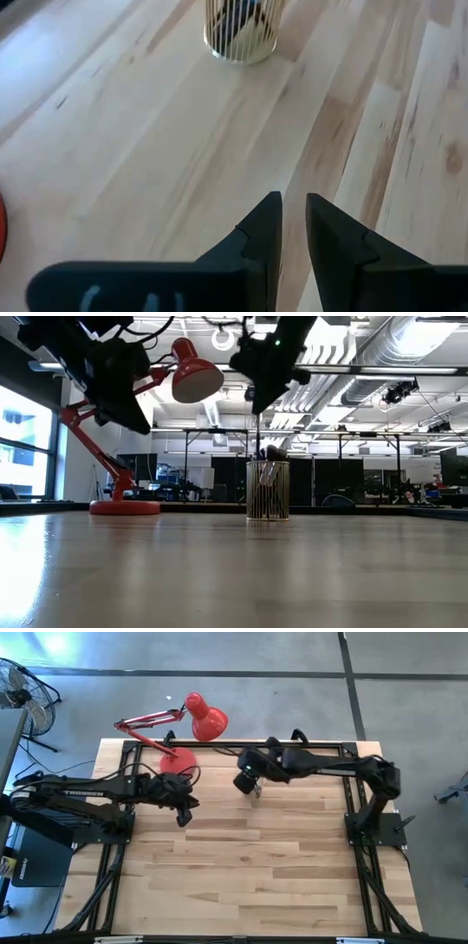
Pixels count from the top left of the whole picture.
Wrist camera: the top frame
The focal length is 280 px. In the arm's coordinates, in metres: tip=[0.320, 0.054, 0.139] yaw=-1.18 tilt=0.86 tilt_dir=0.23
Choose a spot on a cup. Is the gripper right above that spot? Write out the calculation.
Cup: pixel (243, 31)
Spot straight below the gripper: (256, 260)
Gap right in the picture ≈ -0.025 m
Gap up in the picture ≈ 0.194 m
Picture right, in the arm's axes = (cos(yaw), sin(yaw)) = (cos(-1.18), sin(-1.18)) = (0.381, -0.925)
Picture up, in the arm's axes = (-sin(yaw), cos(yaw)) = (0.925, 0.381)
Move = gap right * picture right + gap up * picture up = -0.025 * (0.381, -0.925) + 0.194 * (0.925, 0.381) = (0.170, 0.097) m
Goal = tip + move = (0.320, 0.054) + (0.170, 0.097) = (0.490, 0.151) m
Distance to move = sqrt(0.170^2 + 0.097^2) = 0.196 m
Lined up (within 0.02 m)? 0.196 >= 0.02, so no
